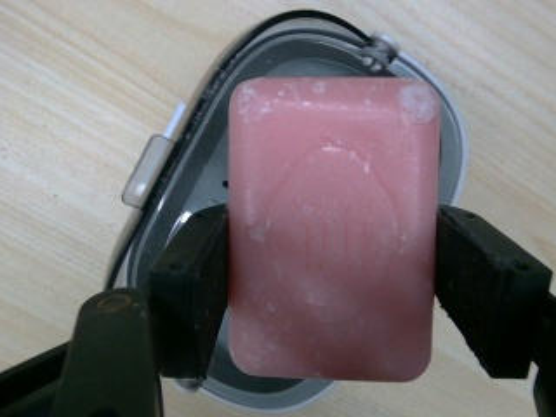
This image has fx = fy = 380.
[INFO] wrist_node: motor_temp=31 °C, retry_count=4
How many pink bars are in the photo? Just one
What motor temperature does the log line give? 31 °C
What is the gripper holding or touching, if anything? It is holding a pink bar that looks like soap between its black jaws.
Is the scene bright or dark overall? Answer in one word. Bright
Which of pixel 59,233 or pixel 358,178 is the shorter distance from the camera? Pixel 358,178.
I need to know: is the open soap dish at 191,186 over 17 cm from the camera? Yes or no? No.
